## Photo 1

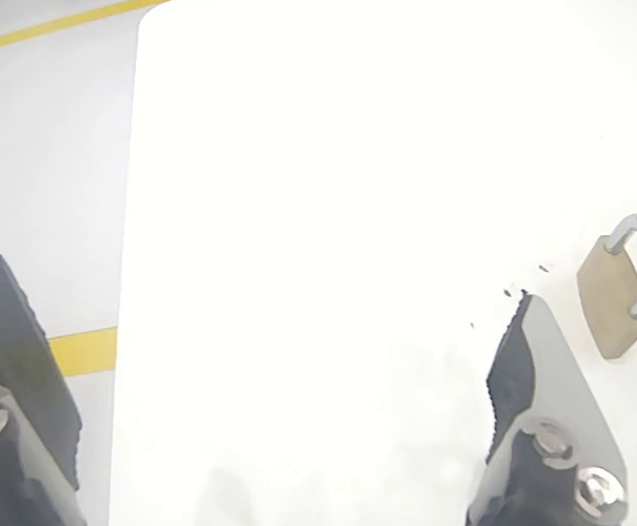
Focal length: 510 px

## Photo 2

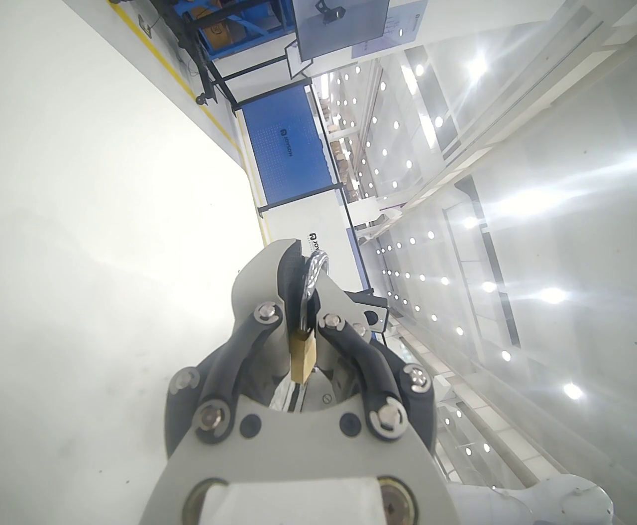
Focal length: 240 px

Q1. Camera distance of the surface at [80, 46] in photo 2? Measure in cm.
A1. About 20.1 centimeters from the camera.

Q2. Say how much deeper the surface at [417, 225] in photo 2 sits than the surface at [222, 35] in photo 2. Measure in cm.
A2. I'd say 500.6 centimeters.

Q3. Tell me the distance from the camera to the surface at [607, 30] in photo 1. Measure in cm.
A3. Roughly 35.8 centimeters.

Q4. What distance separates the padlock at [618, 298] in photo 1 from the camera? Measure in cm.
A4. 23.3 centimeters from the camera.

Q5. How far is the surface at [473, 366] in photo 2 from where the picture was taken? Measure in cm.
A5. The surface at [473, 366] in photo 2 sits about 568.0 centimeters away.

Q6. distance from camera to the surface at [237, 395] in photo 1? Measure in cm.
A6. I'd say 24.3 centimeters.

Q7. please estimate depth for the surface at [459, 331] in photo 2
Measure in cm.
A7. It's 602.6 centimeters away.

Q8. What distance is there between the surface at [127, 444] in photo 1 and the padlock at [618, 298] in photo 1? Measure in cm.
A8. Estimated: 23.8 centimeters.

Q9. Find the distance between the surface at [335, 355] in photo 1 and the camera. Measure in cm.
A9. Looks like 24.8 centimeters.

